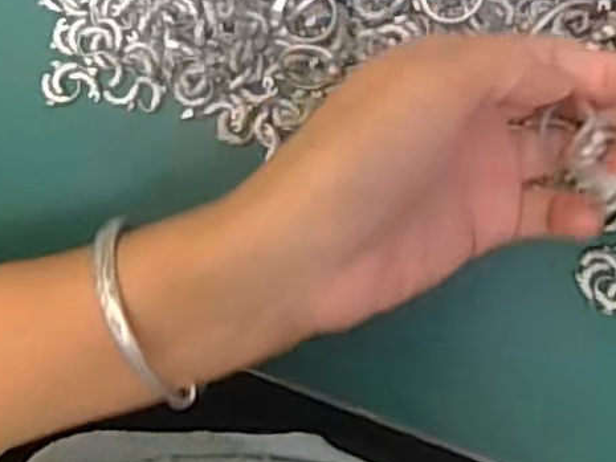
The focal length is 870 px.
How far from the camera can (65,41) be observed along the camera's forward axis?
320 millimetres

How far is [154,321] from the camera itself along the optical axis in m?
0.243

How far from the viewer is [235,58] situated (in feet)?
1.022

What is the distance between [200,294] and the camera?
237 mm

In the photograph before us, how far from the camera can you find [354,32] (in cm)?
31.0

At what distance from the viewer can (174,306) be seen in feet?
0.791

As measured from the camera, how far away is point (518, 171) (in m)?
0.276

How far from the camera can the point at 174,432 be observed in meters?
0.457

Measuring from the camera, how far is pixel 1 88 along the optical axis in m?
0.330

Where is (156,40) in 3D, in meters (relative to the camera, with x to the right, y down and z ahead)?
(-0.058, -0.071, 0.315)
